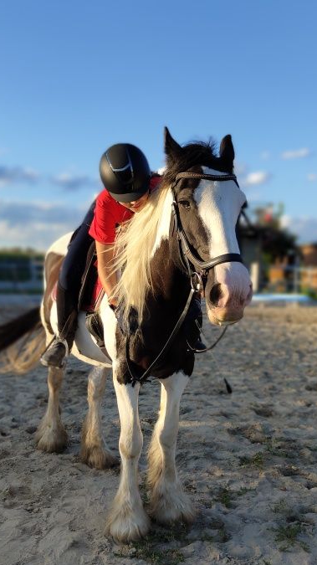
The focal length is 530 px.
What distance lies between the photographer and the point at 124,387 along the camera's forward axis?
9.81 feet

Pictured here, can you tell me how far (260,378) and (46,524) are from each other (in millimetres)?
4080

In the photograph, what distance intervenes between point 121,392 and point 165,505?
78cm

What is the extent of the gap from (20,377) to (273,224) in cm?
3933

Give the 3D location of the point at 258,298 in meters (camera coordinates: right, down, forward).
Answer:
(3.96, 0.64, 20.90)

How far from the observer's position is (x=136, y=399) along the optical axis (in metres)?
3.04

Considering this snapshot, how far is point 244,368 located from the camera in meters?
7.25

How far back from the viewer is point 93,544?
298 centimetres

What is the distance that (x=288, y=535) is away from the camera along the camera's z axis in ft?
10.00

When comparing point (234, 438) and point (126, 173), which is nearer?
point (126, 173)

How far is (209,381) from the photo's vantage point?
21.3 ft

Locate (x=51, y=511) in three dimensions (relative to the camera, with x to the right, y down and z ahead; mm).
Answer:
(-691, 1475, 3335)

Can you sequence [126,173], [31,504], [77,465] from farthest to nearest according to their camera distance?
[77,465] → [31,504] → [126,173]

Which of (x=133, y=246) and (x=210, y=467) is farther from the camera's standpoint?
(x=210, y=467)

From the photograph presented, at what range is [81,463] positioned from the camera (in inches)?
163

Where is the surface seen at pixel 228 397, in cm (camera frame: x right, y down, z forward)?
(76, 125, 570)

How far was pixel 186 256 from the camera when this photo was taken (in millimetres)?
2579

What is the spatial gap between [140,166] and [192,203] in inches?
21.0

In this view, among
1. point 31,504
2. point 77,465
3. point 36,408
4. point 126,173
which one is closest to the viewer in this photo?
point 126,173

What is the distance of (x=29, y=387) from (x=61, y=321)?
272cm

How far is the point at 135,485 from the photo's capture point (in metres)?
3.11

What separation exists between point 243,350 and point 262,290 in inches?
750

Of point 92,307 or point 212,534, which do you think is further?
point 92,307
